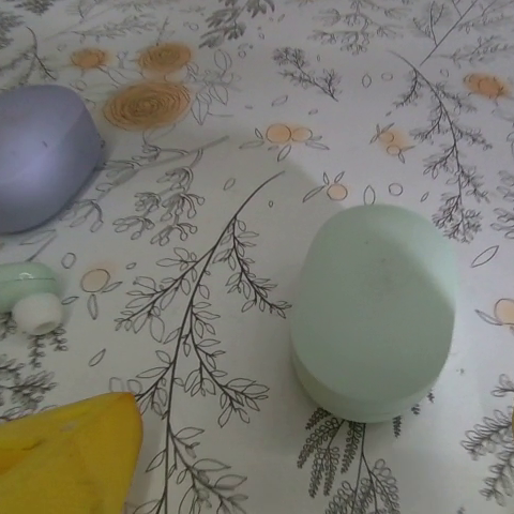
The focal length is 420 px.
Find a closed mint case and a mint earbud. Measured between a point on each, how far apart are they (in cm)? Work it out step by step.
Closed mint case: at (374, 311), depth ≈ 10.2 cm
Mint earbud: at (15, 287), depth ≈ 11.8 cm
Difference across the image ≈ 10.0 cm
Depth difference = 11.8 - 10.2 = 1.6 cm
Total distance = sqrt(difference across the image^2 + depth difference^2) = sqrt(10.0^2 + 1.6^2) = 10.1 cm
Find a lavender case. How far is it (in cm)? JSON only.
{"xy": [26, 155], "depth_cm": 13.3}
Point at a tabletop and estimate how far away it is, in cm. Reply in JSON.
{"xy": [295, 107], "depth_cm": 19.2}
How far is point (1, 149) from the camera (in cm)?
13.2
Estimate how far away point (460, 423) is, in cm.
11.1
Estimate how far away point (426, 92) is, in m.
0.200
